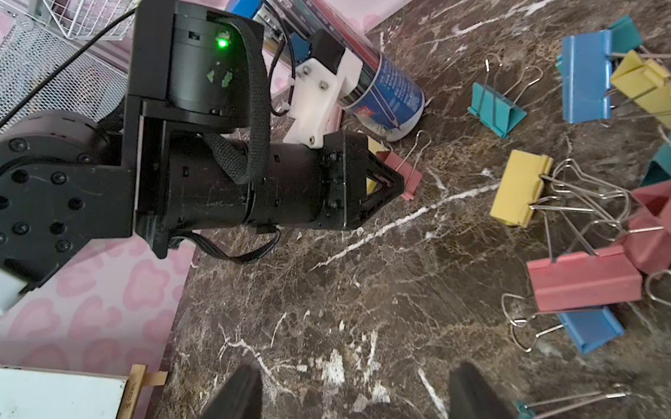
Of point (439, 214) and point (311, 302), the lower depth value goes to point (439, 214).
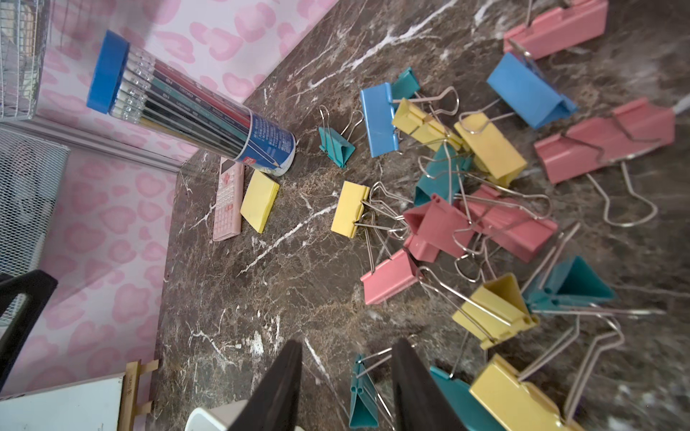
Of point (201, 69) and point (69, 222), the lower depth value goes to point (201, 69).
